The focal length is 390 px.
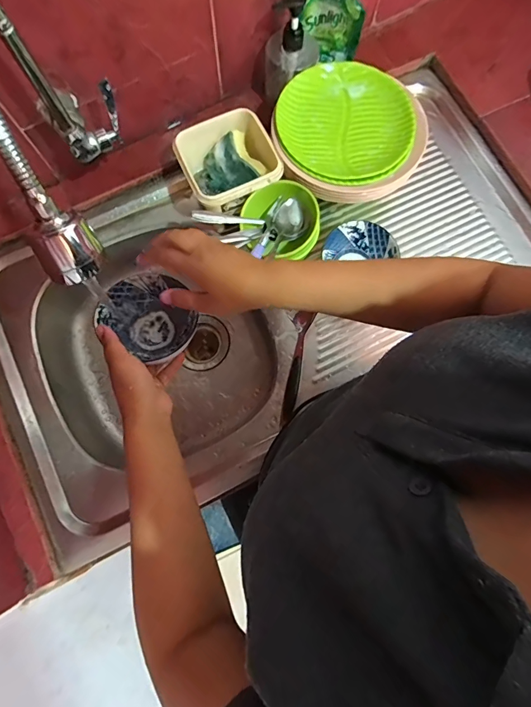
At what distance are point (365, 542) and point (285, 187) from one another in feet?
1.59

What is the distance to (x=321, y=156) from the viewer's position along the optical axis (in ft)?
1.80

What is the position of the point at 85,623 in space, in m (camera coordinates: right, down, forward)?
(-0.274, 0.410, 0.591)

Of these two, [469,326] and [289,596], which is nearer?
[289,596]

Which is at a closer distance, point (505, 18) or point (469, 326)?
point (469, 326)

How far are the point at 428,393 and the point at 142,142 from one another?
0.64m

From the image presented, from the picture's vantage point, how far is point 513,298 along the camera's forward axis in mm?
331

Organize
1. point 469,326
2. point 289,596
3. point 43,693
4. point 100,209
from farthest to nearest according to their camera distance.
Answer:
point 100,209
point 43,693
point 469,326
point 289,596

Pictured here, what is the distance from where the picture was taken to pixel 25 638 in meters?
0.49

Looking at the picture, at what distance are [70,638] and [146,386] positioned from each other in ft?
1.39

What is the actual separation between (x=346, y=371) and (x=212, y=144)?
0.40 meters

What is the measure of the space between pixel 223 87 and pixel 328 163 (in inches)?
9.17

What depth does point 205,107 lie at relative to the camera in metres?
0.64

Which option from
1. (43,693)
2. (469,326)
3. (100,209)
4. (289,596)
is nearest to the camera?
(289,596)

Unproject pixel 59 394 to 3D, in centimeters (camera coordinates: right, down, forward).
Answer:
(-32.2, 6.4, 60.8)

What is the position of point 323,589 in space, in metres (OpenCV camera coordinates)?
(0.028, 0.115, 0.189)

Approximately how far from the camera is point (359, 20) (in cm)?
54.4

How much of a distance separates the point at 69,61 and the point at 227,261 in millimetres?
339

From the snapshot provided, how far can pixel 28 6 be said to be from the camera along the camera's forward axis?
0.41 meters

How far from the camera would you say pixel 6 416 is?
0.56 meters

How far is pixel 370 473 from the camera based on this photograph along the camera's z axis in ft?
0.72

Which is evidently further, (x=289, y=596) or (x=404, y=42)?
(x=404, y=42)

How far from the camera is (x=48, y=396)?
0.58 metres
